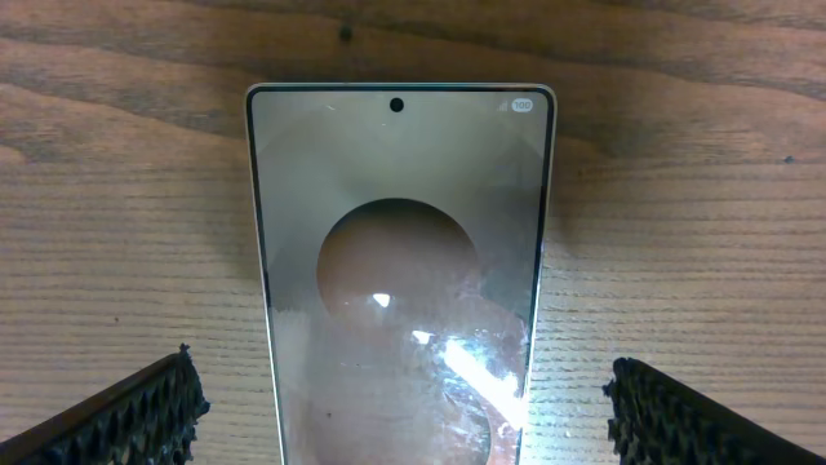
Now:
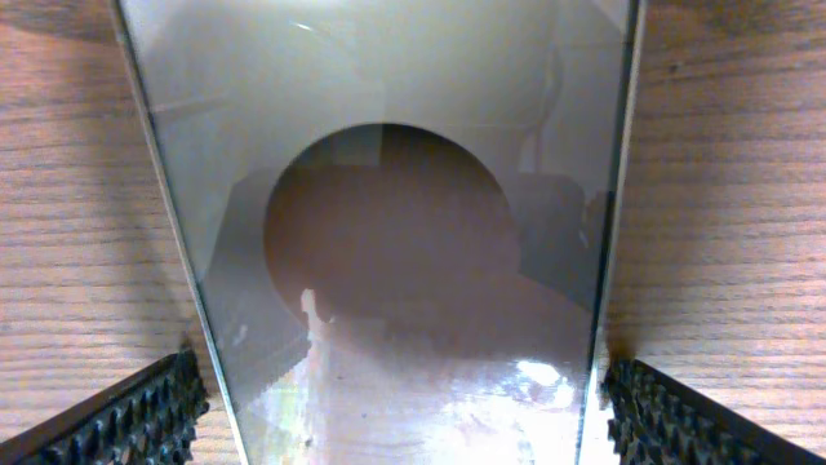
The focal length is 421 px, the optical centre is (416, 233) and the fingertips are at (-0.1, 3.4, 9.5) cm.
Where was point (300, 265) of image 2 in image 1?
[340, 284]
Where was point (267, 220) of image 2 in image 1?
[321, 252]
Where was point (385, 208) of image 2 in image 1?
[399, 249]
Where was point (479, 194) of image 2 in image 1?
[459, 243]
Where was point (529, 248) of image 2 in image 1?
[490, 280]
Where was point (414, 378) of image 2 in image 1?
[408, 367]
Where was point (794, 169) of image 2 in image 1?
[657, 238]
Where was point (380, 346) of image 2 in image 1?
[387, 343]
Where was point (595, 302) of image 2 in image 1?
[530, 317]
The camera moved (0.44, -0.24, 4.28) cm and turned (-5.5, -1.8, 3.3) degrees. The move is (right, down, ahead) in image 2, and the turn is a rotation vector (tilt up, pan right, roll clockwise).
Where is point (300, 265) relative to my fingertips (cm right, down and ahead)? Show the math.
Same point in image 1: (340, 284)
Lens distortion: small
With the camera's turn undone = (340, 284) rotated by (5.5, 1.8, -3.3) degrees = (356, 247)
Parallax in x = 356 − 300 = 56 px
Pixels from centre = 356 − 416 = -60 px
Depth = (focal length × move right − pixels from centre × move ahead) / parallax = (421 × 0.44 − (-60) × 4.28) / 56 = (185.24 − (-256.8)) / 56 = 442.04 / 56 = 7.9 cm
Right of the camera = (x − centre x) × depth / focal length = (300 − 416) × 7.9 / 421 = -2.2 cm
Down from the camera = (y − centre y) × depth / focal length = (265 − 233) × 7.9 / 421 = 0.6 cm
From the fingertips = (right, down, depth) − fingertips = (-2.2, 0.6, 7.9) − (-0.1, 3.4, 9.5) = (-2.1, -2.8, -1.6) cm
Between the fingers? no
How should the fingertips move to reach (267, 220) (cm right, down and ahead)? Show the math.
Same point in image 1: (321, 252)
Lens distortion: small
With the camera's turn undone = (321, 252) rotated by (5.5, 1.8, -3.3) degrees = (335, 217)
Parallax in x = 335 − 267 = 68 px
Pixels from centre = 335 − 416 = -81 px
Depth = (focal length × move right − pixels from centre × move ahead) / parallax = (421 × 0.44 − (-81) × 4.28) / 68 = (185.24 − (-346.68)) / 68 = 531.92 / 68 = 7.8 cm
Right of the camera = (x − centre x) × depth / focal length = (267 − 416) × 7.8 / 421 = -2.8 cm
Down from the camera = (y − centre y) × depth / focal length = (220 − 233) × 7.8 / 421 = -0.2 cm
From the fingertips = (right, down, depth) − fingertips = (-2.8, -0.2, 7.8) − (-0.1, 3.4, 9.5) = (-2.7, -3.6, -1.7) cm
Between the fingers? no
